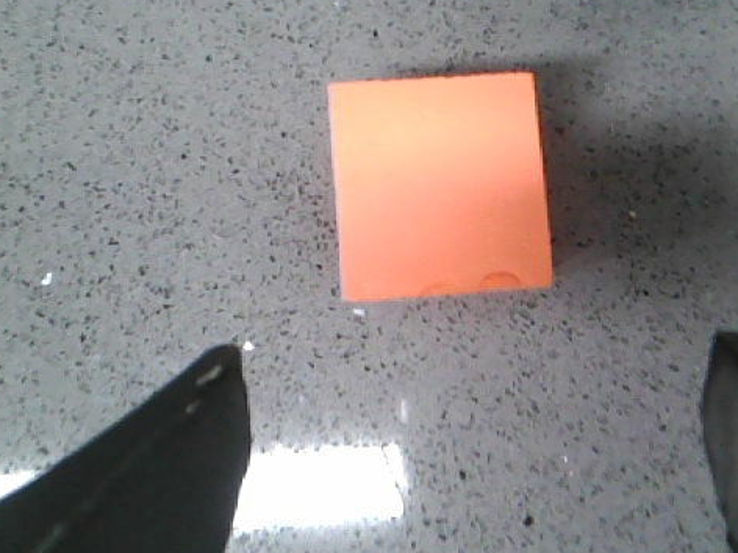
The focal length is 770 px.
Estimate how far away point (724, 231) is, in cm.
28.0
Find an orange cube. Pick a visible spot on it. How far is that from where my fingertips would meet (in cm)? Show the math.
Where the fingertips would meet: pixel (494, 399), depth ≈ 11.7 cm
Orange cube: pixel (440, 183), depth ≈ 21.6 cm
Ahead = object depth − fingertip depth = 21.6 − 11.7 = 9.9 cm
Right of the fingertips ≈ -1.3 cm
Down from the fingertips ≈ -3.3 cm
Distance = √(ahead² + right² + down²) = √(9.9² + (-1.3)² + (-3.3)²) = 10.5 cm
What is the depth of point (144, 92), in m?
0.274
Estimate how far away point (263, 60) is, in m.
0.278
